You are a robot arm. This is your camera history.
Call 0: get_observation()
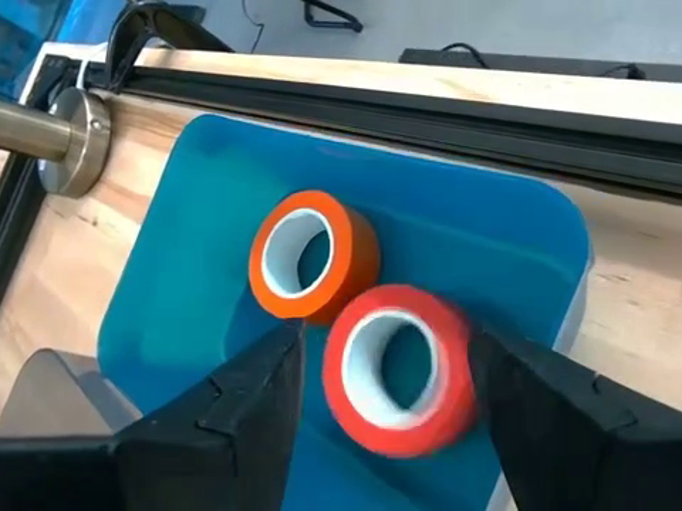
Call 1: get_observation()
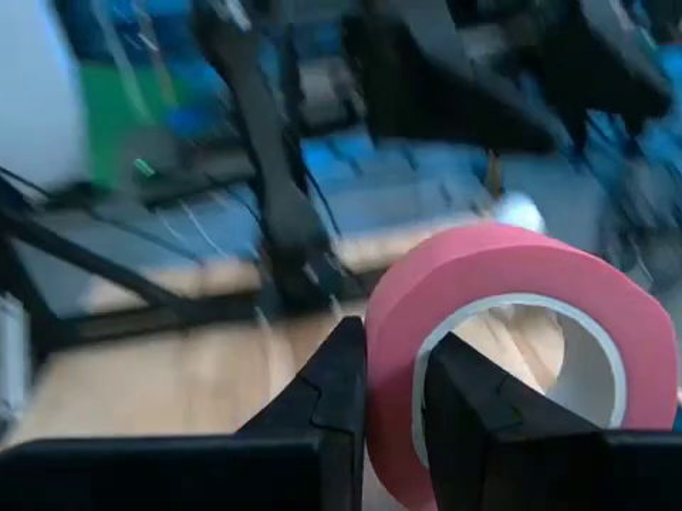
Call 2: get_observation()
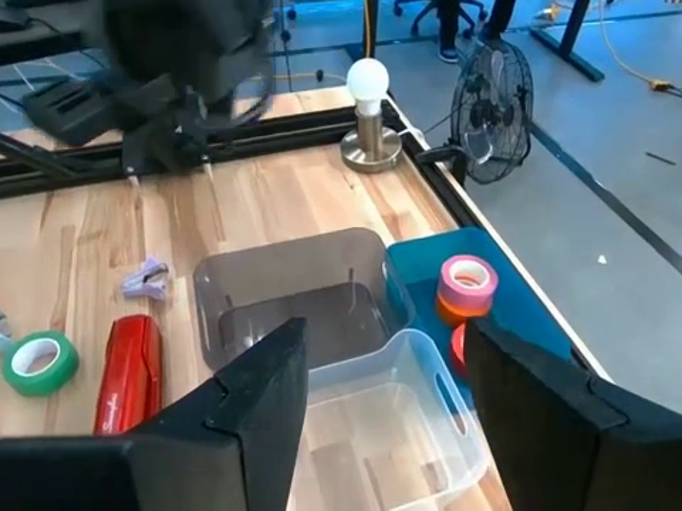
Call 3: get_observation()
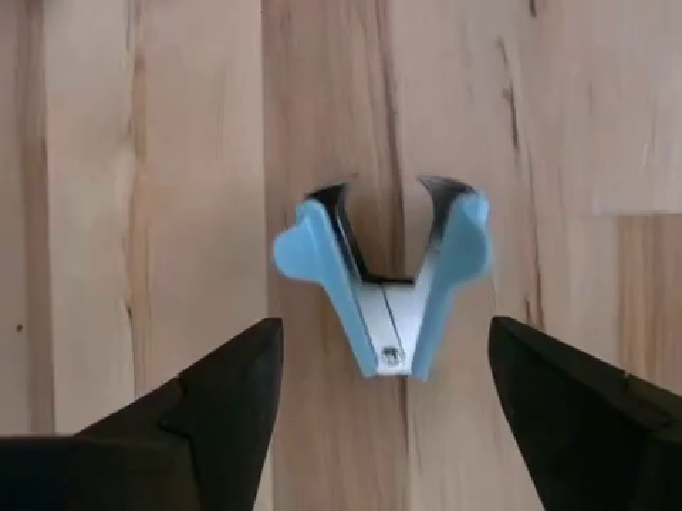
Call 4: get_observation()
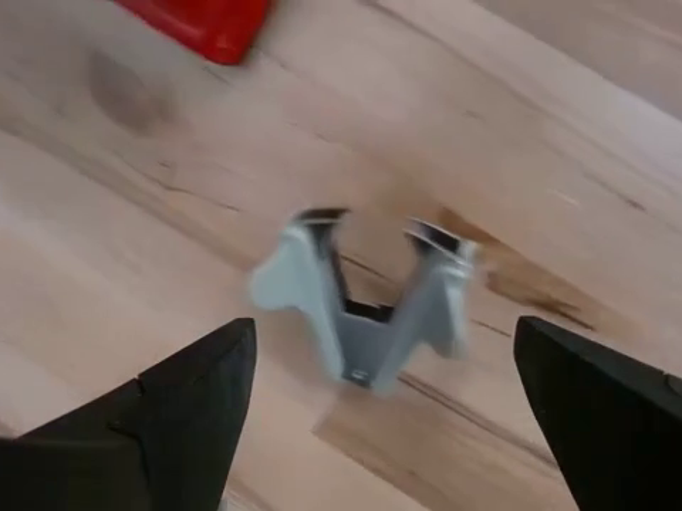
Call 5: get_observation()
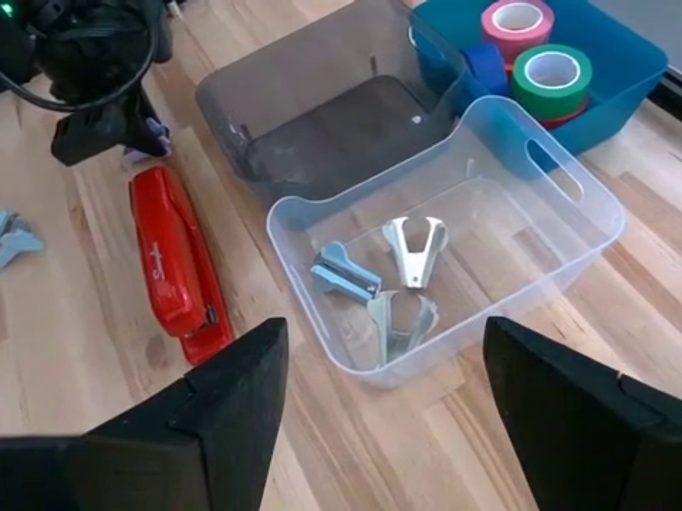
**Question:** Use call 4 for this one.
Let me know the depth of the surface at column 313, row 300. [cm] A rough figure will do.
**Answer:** About 12 centimetres

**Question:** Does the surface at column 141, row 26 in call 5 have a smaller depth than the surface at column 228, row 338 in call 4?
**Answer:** No

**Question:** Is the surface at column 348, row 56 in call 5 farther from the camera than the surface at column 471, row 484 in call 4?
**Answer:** Yes

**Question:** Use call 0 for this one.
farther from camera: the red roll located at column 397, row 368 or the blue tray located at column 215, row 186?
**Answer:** The blue tray

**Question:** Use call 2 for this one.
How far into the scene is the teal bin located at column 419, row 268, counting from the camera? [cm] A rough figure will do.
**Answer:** About 54 centimetres

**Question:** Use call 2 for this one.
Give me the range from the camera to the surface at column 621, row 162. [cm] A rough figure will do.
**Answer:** About 224 centimetres

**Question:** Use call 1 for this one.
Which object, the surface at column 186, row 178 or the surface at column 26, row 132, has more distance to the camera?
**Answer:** The surface at column 26, row 132

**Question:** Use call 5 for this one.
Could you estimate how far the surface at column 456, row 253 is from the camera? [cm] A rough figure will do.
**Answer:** About 36 centimetres

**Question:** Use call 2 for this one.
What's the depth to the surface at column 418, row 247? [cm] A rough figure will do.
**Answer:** About 52 centimetres

